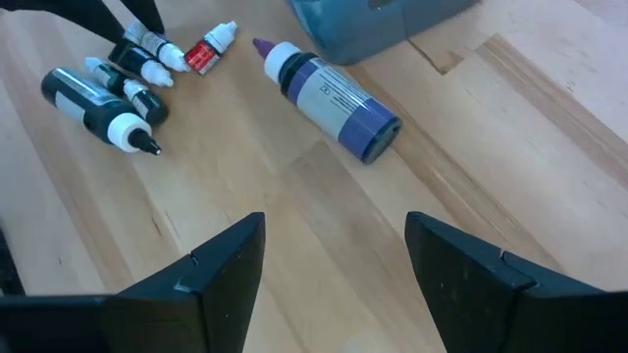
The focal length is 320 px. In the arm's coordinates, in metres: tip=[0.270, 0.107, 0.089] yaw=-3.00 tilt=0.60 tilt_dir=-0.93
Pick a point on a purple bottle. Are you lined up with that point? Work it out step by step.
Purple bottle: pixel (329, 98)
Going straight down, the gripper lands at: (378, 230)
Gap right in the image ≈ -0.022 m
Gap up in the image ≈ 0.078 m
Image right, in the arm's axes = (cos(yaw), sin(yaw)) = (cos(-3.00), sin(-3.00)) = (-0.990, -0.141)
Image up, in the arm's axes = (-sin(yaw), cos(yaw)) = (0.141, -0.990)
Move = gap right * image right + gap up * image up = -0.022 * (-0.990, -0.141) + 0.078 * (0.141, -0.990) = (0.033, -0.074) m
New position = tip + move = (0.270, 0.107) + (0.033, -0.074) = (0.303, 0.033) m
Distance to move = sqrt(0.033^2 + (-0.074)^2) = 0.081 m
Lined up (within 0.02 m)? 0.081 >= 0.02, so no
